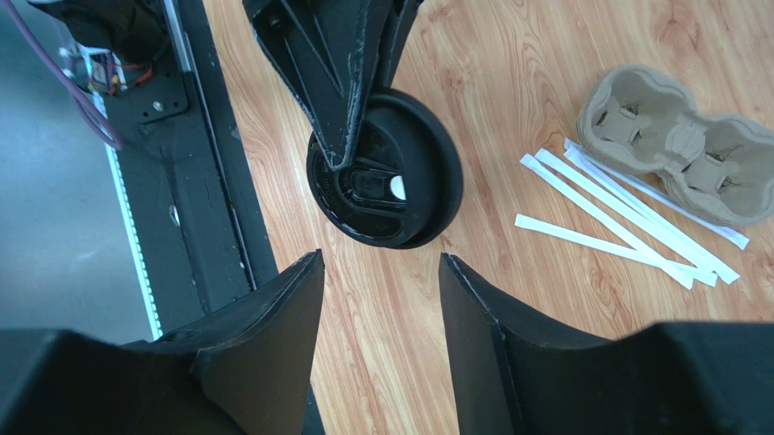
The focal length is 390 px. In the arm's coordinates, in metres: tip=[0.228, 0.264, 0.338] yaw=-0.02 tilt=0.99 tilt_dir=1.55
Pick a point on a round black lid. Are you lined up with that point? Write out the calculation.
Round black lid: pixel (391, 190)
Where the gripper would land if lowered straight down: (384, 259)
Error right in the image ≈ 0.005 m
Error up in the image ≈ 0.035 m
Image right, in the arm's axes = (cos(yaw), sin(yaw)) = (cos(-0.02), sin(-0.02)) = (1.000, -0.020)
Image up, in the arm's axes = (-sin(yaw), cos(yaw)) = (0.020, 1.000)
Move = error right × image right + error up × image up = 0.005 × (1.000, -0.020) + 0.035 × (0.020, 1.000) = (0.006, 0.035) m
New position = tip + move = (0.228, 0.264) + (0.006, 0.035) = (0.234, 0.299) m
Length of the move = √(0.006² + 0.035²) = 0.036 m
Lined up (within 0.02 m)? 0.036 ≥ 0.02, so no
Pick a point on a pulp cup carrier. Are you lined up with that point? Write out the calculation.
Pulp cup carrier: pixel (676, 141)
Where the gripper would land if lowered straight down: (384, 259)
Error right in the image ≈ 0.308 m
Error up in the image ≈ 0.121 m
Image right, in the arm's axes = (cos(yaw), sin(yaw)) = (cos(-0.02), sin(-0.02)) = (1.000, -0.020)
Image up, in the arm's axes = (-sin(yaw), cos(yaw)) = (0.020, 1.000)
Move = error right × image right + error up × image up = 0.308 × (1.000, -0.020) + 0.121 × (0.020, 1.000) = (0.310, 0.115) m
New position = tip + move = (0.228, 0.264) + (0.310, 0.115) = (0.538, 0.379) m
Length of the move = √(0.310² + 0.115²) = 0.331 m
Lined up (within 0.02 m)? 0.331 ≥ 0.02, so no
